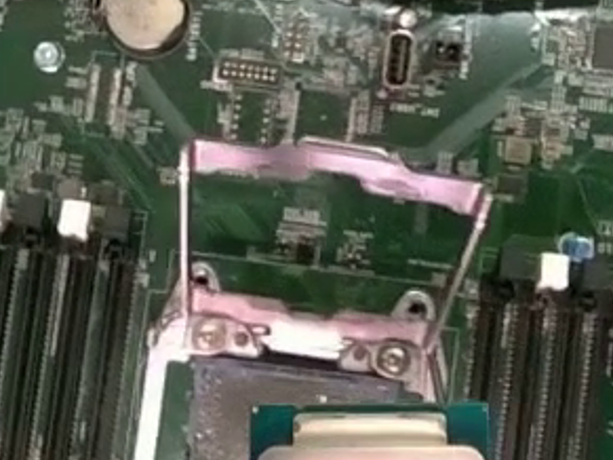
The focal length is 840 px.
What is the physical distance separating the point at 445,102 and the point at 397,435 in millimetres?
96

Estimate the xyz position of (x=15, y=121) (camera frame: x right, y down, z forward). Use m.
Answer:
(-0.075, -0.028, 0.215)

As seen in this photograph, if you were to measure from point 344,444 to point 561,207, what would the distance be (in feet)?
0.319

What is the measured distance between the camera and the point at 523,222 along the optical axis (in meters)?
0.217

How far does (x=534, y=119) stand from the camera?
217 millimetres

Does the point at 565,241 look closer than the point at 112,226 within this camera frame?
No

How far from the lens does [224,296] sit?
0.657ft

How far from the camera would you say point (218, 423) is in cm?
21.1

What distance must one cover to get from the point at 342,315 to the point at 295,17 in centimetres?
7.8

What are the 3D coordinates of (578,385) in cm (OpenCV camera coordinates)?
(6.8, 3.9, 21.2)

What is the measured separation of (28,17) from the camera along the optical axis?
21.5 cm

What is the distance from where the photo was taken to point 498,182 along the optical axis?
8.51 inches

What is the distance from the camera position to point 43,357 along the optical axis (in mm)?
213

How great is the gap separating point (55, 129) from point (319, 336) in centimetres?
8.5

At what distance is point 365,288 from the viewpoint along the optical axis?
0.708 feet

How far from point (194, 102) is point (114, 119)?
2.1cm

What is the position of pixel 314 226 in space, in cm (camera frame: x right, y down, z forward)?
(0.2, -0.1, 21.6)

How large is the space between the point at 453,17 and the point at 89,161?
0.102 metres

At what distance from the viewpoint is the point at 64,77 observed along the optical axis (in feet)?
0.705
